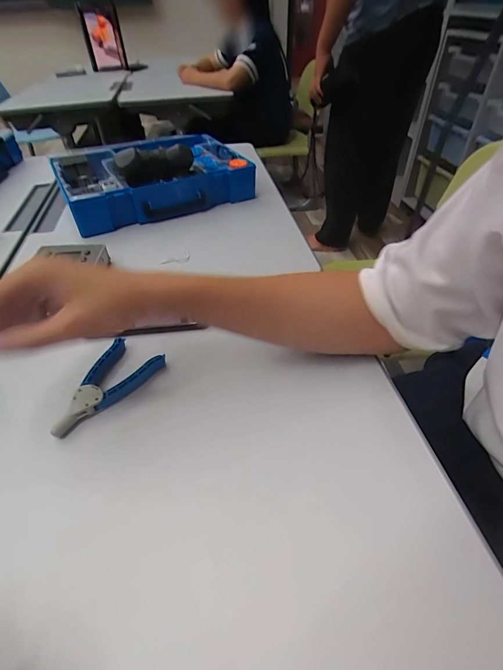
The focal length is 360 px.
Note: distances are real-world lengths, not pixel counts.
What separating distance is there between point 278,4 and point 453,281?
8.830 feet

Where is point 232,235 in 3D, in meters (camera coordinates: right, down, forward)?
(-0.039, -0.207, 0.754)

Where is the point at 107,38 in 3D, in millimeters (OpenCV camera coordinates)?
(-726, -1495, 1828)

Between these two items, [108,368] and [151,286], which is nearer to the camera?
[151,286]

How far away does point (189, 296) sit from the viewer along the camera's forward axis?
0.35 meters

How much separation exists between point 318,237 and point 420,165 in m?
0.68

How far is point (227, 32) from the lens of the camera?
172.1cm

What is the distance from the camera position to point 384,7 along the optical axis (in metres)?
1.10

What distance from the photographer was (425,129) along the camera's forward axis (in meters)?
1.67

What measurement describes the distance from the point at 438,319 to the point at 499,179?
0.438 ft

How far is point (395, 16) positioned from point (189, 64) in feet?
3.10

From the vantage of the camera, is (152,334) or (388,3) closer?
(152,334)

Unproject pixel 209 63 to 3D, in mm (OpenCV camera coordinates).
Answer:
(-210, -1356, 1813)

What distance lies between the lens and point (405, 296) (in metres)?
0.36

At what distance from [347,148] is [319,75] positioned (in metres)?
0.27

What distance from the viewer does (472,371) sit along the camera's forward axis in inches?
19.92

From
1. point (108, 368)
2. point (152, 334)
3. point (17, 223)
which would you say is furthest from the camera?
point (17, 223)

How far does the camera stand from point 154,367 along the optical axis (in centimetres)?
41.1

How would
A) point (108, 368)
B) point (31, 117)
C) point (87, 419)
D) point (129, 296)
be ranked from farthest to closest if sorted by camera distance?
point (31, 117) → point (108, 368) → point (87, 419) → point (129, 296)

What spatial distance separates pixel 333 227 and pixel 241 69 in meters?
0.74

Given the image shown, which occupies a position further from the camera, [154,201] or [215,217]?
[215,217]

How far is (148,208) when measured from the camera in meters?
0.67

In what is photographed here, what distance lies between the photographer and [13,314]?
0.31 metres
